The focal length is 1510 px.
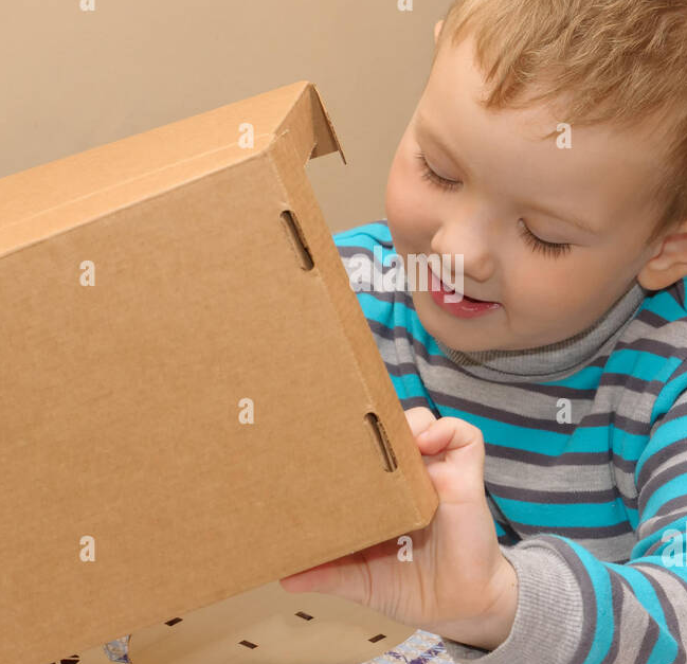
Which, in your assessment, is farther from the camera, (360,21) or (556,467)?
(360,21)

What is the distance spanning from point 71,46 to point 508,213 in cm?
49

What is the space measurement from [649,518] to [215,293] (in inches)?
12.8

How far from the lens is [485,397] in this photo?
91 centimetres

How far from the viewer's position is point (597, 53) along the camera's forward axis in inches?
29.6

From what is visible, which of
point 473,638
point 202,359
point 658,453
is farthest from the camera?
point 658,453

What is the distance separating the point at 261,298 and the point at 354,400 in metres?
0.05

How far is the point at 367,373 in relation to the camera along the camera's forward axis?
55 centimetres

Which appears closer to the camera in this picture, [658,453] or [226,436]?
[226,436]

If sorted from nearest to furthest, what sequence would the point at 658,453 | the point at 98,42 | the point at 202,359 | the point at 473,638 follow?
the point at 202,359 → the point at 473,638 → the point at 658,453 → the point at 98,42

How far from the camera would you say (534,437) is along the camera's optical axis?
2.93 ft

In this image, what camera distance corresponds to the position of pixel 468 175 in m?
0.76

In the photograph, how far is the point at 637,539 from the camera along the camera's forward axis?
32.8 inches

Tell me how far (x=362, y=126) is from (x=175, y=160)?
80cm

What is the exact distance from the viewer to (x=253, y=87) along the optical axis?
125cm

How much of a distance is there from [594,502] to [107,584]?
0.39 metres

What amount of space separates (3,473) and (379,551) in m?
0.16

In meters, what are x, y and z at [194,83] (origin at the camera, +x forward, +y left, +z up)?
(1.21, 0.12, 0.20)

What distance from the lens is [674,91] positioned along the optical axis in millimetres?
776

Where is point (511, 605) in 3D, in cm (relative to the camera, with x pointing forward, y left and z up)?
(64, -7, -12)

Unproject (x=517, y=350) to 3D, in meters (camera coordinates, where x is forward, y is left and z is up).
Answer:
(0.87, -0.10, -0.01)

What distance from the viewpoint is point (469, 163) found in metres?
0.75

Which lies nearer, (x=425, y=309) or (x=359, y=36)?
(x=425, y=309)
